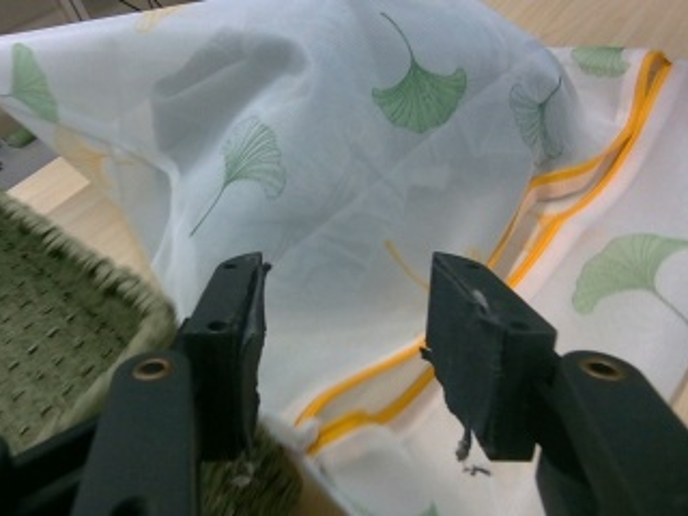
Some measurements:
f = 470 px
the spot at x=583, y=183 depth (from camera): 28cm
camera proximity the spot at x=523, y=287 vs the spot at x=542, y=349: the spot at x=542, y=349
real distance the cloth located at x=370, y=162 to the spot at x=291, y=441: 14cm
